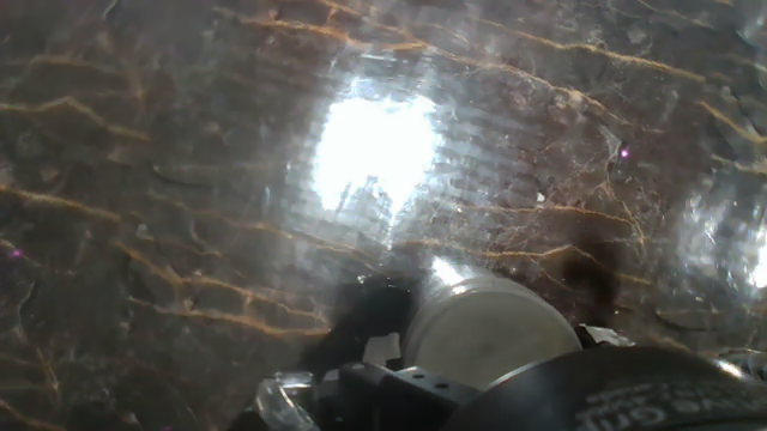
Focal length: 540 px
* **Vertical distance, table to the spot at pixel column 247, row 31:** 0.0 centimeters
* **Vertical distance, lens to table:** 26.8 centimeters
